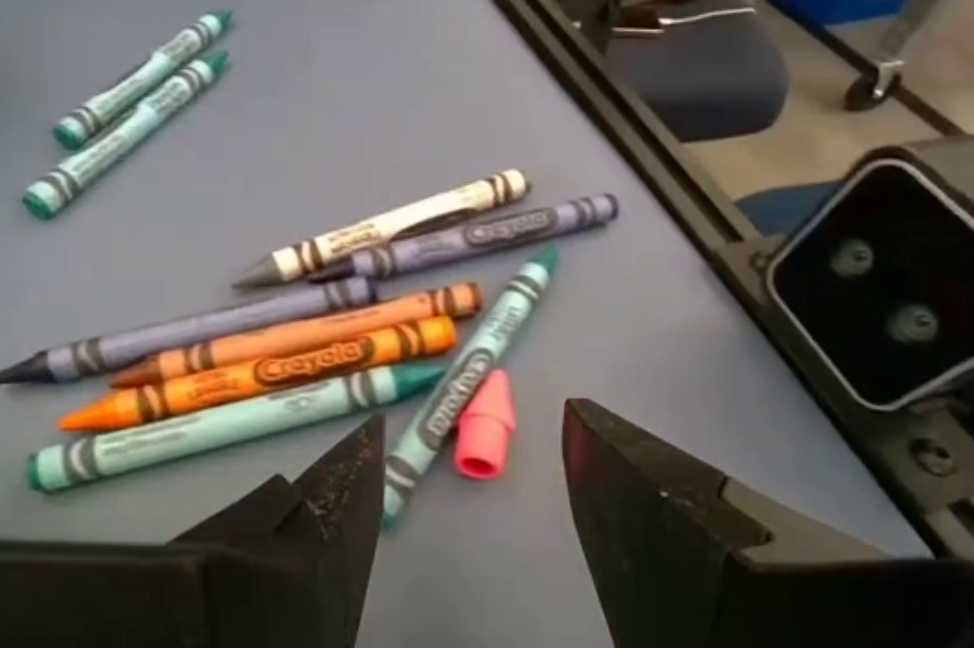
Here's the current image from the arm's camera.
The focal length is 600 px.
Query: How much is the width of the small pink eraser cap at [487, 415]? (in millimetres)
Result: Approximately 11 mm
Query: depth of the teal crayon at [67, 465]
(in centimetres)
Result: Approximately 12.3 cm
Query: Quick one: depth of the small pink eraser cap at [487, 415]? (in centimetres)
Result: Approximately 12.9 cm
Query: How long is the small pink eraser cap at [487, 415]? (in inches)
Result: Approximately 1.0 in
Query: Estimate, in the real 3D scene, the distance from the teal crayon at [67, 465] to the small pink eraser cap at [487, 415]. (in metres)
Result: Approximately 0.089 m
